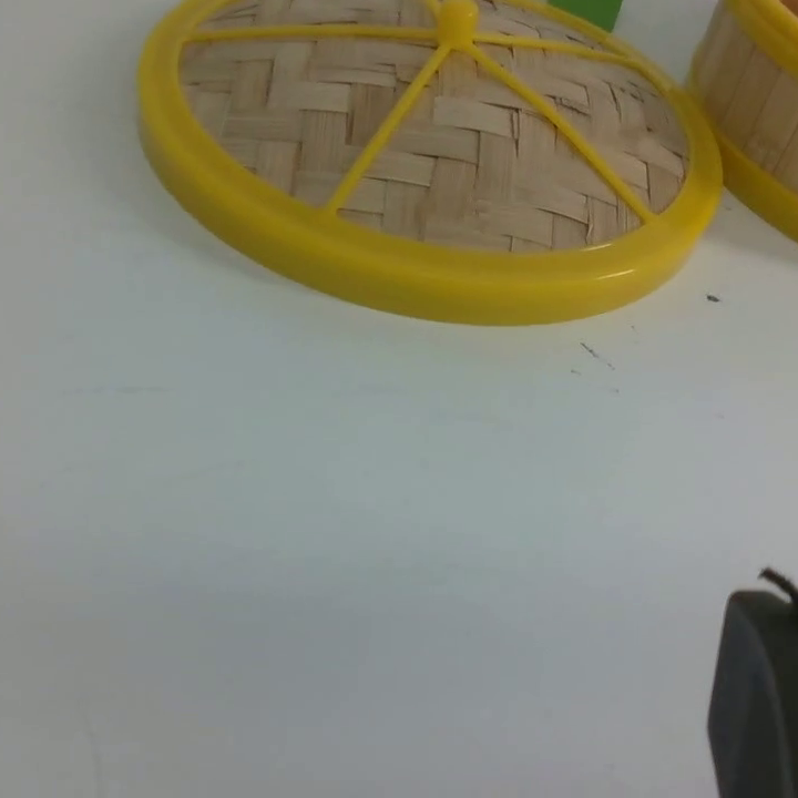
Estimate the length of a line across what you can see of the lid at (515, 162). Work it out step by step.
True span ≈ 21.2 cm
Edges: (150, 162), (720, 162)
Span in the image = 720 - 150 = 570 px
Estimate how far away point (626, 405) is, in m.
0.303
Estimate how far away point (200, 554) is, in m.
0.238
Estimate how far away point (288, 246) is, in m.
0.310
